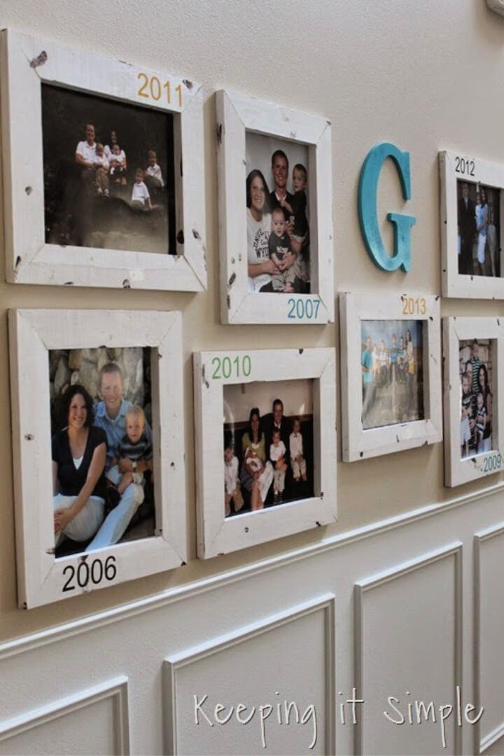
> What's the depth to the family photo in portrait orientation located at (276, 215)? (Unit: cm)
185.9 cm
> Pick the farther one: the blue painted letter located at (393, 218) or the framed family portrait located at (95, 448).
the blue painted letter
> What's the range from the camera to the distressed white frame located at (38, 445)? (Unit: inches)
60.8 in
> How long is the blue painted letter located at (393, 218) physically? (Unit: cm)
21.6 cm
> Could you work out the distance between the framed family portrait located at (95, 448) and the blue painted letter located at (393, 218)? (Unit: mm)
755 mm
